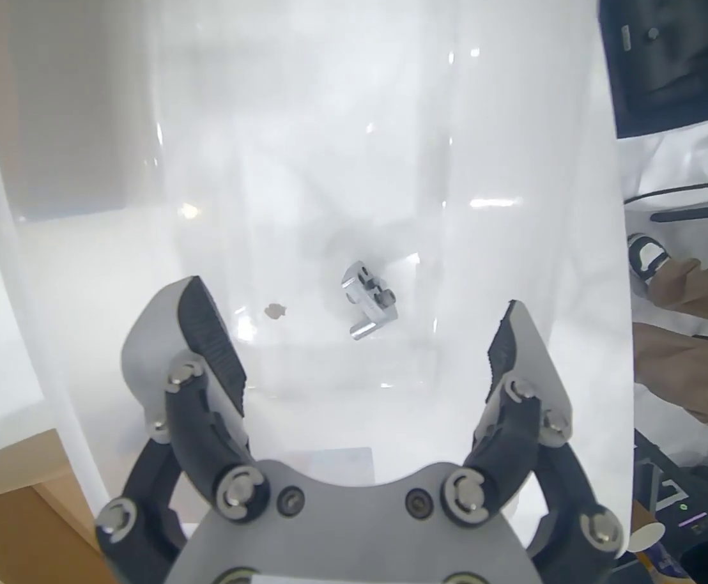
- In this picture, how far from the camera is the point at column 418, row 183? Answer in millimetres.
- It's 187 millimetres away.
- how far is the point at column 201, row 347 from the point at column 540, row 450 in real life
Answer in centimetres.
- About 10.0 centimetres, straight-line.
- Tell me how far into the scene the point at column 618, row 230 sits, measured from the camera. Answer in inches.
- 7.5 inches from the camera.
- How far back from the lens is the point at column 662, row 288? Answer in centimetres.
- Around 68.5 centimetres.
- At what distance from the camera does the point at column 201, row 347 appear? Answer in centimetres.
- Depth: 9.3 centimetres.
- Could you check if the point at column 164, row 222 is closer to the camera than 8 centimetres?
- nope
